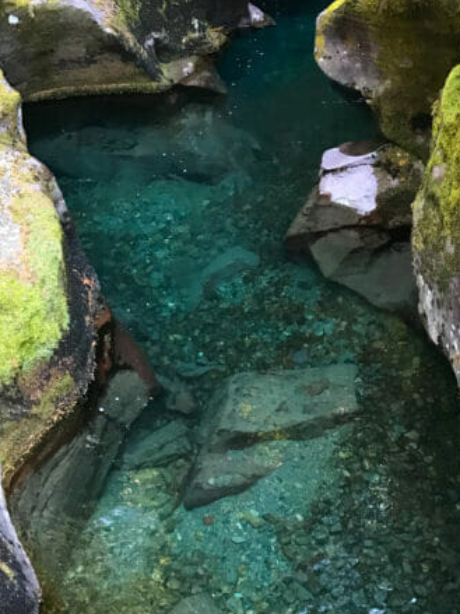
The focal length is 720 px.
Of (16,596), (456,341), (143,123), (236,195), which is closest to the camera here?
(16,596)

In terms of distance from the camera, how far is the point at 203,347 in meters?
7.36

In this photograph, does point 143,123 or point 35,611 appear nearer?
point 35,611

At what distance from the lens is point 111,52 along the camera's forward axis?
1124cm

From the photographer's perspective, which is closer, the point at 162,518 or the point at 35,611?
the point at 35,611

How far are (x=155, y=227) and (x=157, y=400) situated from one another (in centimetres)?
306

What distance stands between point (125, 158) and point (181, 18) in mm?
3830

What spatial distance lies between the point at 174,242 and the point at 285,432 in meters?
3.33

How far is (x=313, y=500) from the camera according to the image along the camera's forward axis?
591 cm

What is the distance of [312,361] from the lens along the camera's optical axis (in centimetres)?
708

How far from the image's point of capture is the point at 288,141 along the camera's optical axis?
35.0 feet

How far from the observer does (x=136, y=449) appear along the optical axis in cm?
635

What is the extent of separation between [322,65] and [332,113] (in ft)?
8.68

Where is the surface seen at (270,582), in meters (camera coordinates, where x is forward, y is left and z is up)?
(5.46, -0.29, -1.94)

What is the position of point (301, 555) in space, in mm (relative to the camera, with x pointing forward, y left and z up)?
(5594, -528, -1800)

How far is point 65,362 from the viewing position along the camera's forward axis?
19.4 feet

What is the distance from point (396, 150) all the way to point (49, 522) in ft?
18.6

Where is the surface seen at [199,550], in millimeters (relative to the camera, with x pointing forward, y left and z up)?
(5639, 225, -1772)

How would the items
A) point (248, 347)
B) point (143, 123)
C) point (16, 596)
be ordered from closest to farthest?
1. point (16, 596)
2. point (248, 347)
3. point (143, 123)

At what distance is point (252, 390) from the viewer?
22.0 ft

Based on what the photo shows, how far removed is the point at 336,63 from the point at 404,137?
1237 millimetres

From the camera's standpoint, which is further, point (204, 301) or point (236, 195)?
point (236, 195)

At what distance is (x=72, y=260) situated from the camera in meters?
6.46
